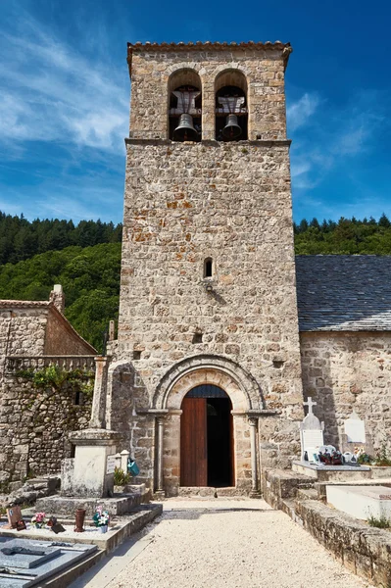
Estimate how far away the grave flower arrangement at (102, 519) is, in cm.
542.2
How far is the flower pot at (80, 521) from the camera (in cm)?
528.5
